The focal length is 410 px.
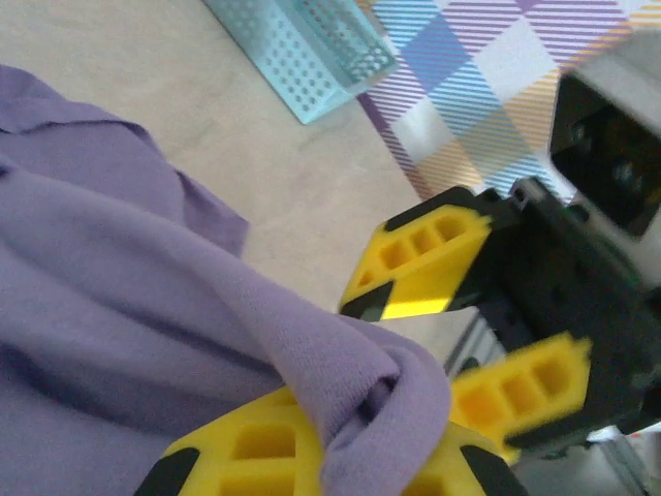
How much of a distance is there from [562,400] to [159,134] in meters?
0.39

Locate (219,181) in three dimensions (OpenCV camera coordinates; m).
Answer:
(-0.109, -0.070, 0.419)

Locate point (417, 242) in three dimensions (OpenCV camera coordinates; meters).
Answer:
(0.036, -0.003, 0.159)

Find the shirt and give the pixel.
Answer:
[155,310]

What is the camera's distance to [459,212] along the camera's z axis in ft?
0.51

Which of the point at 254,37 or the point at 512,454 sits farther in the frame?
the point at 254,37

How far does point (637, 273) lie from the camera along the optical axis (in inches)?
5.64

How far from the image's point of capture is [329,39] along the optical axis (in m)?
0.67

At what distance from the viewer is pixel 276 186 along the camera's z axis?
18.48 inches

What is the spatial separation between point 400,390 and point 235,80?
507 mm

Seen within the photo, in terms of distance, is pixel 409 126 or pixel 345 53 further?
pixel 409 126

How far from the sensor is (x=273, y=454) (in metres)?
0.07

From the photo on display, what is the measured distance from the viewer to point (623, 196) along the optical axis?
120 millimetres

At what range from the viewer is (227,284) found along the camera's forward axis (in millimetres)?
95

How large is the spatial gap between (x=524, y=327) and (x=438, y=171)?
597mm

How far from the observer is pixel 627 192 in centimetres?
11.7

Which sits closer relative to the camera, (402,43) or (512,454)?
(512,454)

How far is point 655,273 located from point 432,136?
2.001 ft
